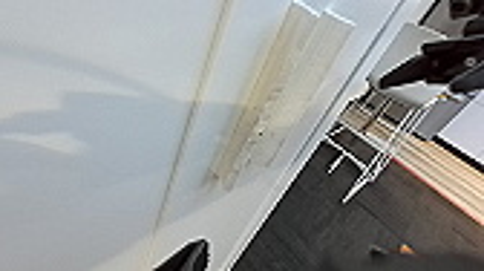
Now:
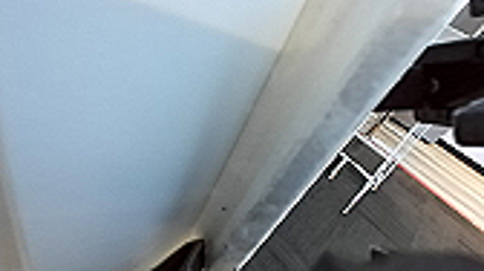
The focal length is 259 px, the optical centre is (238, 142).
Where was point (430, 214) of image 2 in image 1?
[426, 205]
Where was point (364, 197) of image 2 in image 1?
[362, 189]
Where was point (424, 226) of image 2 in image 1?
[420, 215]
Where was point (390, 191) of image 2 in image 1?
[386, 183]
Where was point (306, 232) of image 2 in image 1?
[308, 218]
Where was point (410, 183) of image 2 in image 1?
[406, 176]
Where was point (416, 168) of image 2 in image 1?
[411, 163]
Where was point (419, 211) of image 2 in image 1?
[414, 202]
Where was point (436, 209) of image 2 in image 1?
[431, 200]
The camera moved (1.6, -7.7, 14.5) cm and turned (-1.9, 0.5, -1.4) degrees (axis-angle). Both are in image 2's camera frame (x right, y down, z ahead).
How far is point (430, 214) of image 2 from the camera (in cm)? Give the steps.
In image 1: (426, 205)
Lens distortion: small
With the camera's turn undone = (426, 205) rotated by (1.9, -0.5, 1.4) degrees = (420, 200)
Shift in y = 200 - 214 = -14 px
Pixels from centre = 200 - 142 = 58 px
Depth = (focal length * move down - pixels from centre * move ahead) / shift = (259 * (-7.7) - 58 * 14.5) / (-14) = (-1994.3 - 841) / (-14) = -2835.3 / (-14) = 202.5 cm
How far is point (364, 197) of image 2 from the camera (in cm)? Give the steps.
In image 1: (362, 189)
Lens distortion: small
With the camera's turn undone = (362, 189) rotated by (1.9, -0.5, 1.4) degrees = (357, 183)
Shift in y = 183 - 197 = -14 px
Pixels from centre = 183 - 142 = 41 px
Depth = (focal length * move down - pixels from centre * move ahead) / shift = (259 * (-7.7) - 41 * 14.5) / (-14) = (-1994.3 - 594.5) / (-14) = -2588.8 / (-14) = 184.9 cm
